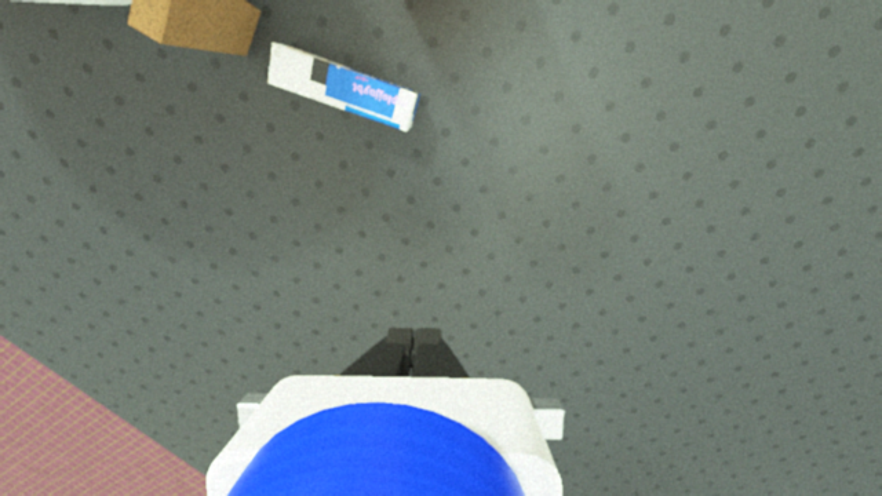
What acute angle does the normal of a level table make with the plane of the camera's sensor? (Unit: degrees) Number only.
65
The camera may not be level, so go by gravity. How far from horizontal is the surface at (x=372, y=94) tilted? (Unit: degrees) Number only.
0
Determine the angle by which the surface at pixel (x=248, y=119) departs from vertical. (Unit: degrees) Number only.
90
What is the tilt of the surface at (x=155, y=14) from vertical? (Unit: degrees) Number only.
89
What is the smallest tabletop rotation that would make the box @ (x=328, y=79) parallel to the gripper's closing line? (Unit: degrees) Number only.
17
